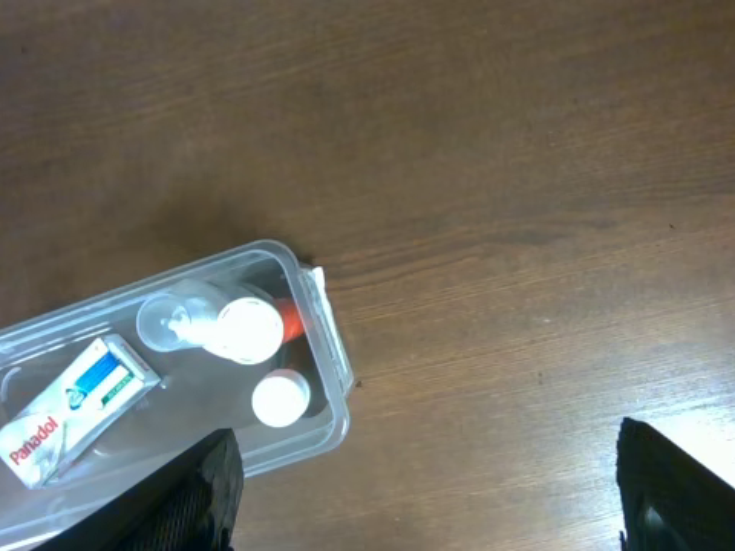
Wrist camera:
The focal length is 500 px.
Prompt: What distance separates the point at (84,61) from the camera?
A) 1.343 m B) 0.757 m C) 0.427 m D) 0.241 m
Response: C

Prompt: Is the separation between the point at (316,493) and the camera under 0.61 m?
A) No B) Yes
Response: B

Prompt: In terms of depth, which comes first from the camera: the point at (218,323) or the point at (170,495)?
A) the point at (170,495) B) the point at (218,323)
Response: A

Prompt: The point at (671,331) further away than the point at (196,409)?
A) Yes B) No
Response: B

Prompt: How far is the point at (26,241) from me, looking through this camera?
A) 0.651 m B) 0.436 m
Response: B

